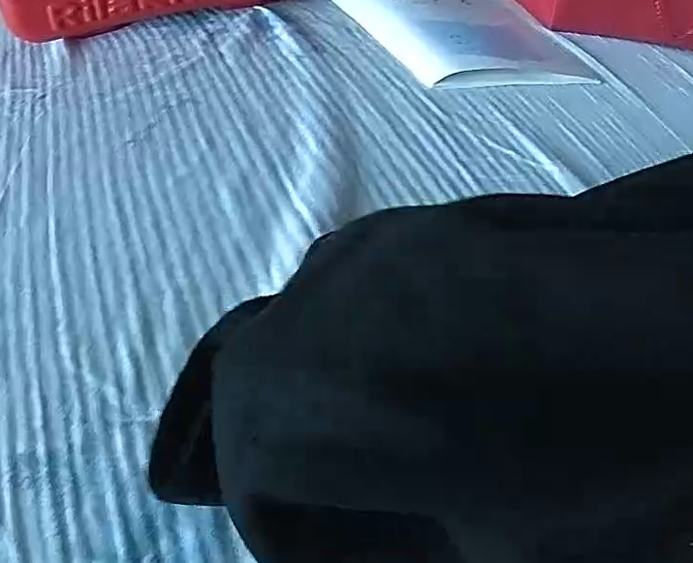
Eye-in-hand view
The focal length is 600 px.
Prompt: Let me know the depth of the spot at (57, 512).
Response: roughly 187 mm

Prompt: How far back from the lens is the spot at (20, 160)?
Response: roughly 330 mm

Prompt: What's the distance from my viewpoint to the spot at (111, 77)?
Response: roughly 398 mm

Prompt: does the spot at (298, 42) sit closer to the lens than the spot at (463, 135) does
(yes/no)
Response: no

